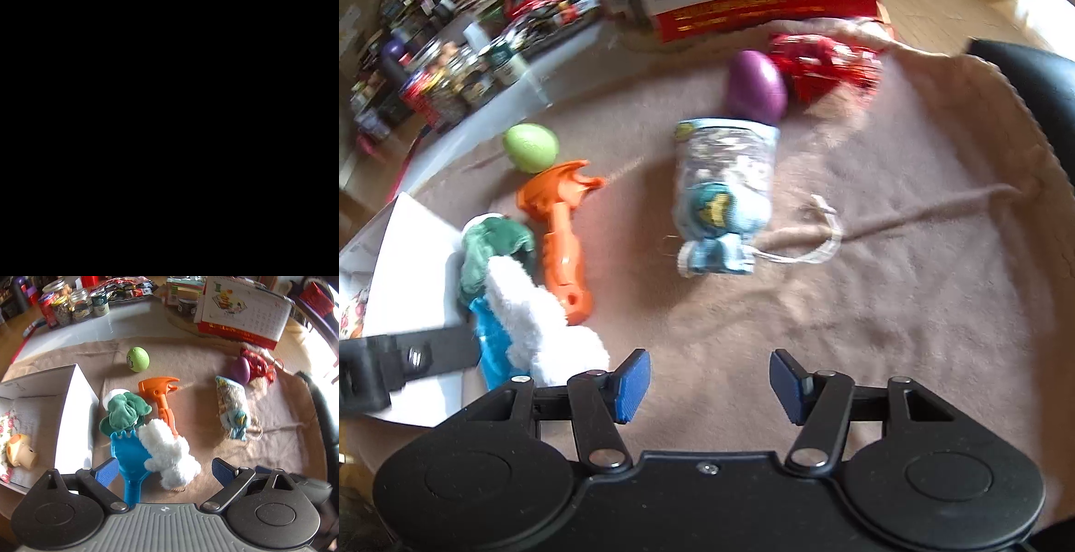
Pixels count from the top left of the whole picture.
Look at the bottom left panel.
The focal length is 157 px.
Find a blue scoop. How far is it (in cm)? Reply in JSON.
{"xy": [129, 463], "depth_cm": 24.8}
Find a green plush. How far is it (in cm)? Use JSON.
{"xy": [125, 412], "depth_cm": 24.8}
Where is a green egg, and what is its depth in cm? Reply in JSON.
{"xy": [138, 359], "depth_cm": 28.8}
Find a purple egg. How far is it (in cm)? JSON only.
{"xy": [240, 370], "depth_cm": 30.2}
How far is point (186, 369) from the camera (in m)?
0.324
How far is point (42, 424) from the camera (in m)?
0.240
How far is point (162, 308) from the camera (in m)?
0.412
